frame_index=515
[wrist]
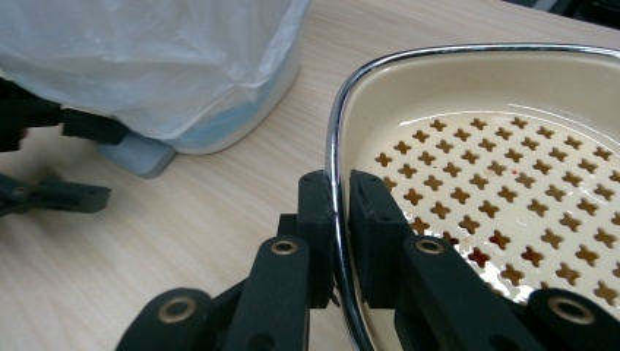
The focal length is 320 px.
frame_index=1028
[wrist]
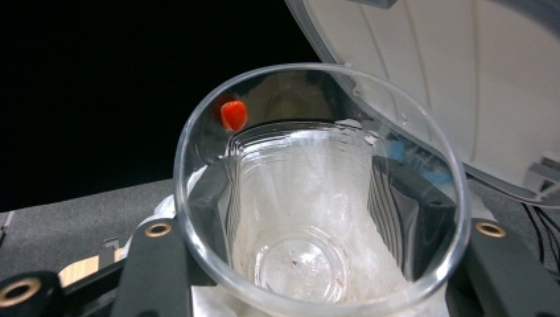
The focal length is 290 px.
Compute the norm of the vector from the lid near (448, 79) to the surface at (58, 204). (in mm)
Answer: 1768 mm.
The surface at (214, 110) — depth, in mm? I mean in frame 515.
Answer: 222 mm.
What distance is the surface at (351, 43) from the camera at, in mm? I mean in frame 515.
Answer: 358 mm.
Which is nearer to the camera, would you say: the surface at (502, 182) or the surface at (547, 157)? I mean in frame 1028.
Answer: The surface at (547, 157).
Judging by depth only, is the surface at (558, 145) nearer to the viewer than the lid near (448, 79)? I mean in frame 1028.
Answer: Yes.
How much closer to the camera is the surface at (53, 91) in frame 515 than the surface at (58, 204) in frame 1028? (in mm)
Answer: 1230 mm.
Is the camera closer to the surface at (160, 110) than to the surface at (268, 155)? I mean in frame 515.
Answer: Yes.
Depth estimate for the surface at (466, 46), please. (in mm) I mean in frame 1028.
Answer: 134 mm.
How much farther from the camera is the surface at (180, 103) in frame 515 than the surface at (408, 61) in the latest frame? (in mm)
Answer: 28 mm.
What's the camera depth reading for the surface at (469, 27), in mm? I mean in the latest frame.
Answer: 126 mm.
